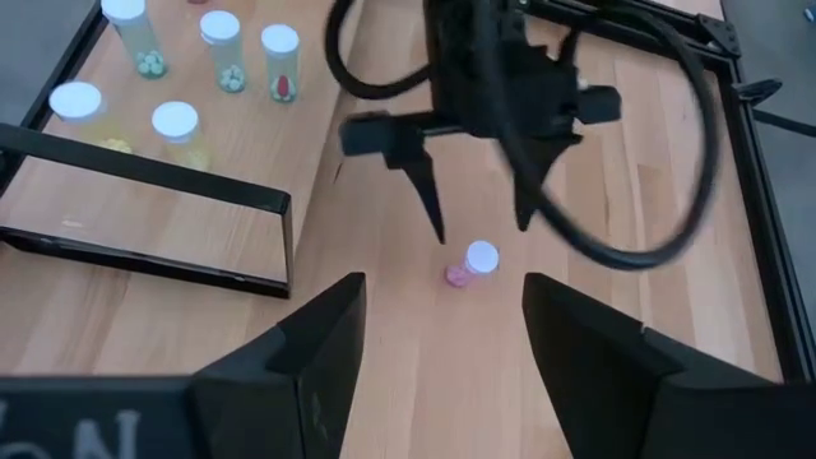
For a robot that picked up the pink bottle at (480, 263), which way would it carry it to reach the white cap at (174, 114), left or right in the frame? Format: JSON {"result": "left"}
Is 10 in of forward travel enough to carry the fingertips beyond the point where they line up with the white cap at (174, 114)? Format: JSON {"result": true}
Quick one: in the image, is the white cap at (174, 114) down or up from the pink bottle? Format: JSON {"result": "up"}
